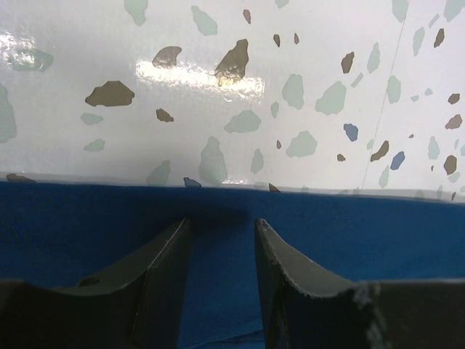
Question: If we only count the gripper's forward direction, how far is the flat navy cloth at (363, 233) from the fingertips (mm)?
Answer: Around 27 mm forward.

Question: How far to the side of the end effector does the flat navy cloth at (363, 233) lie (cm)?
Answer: Approximately 10.2 cm right.

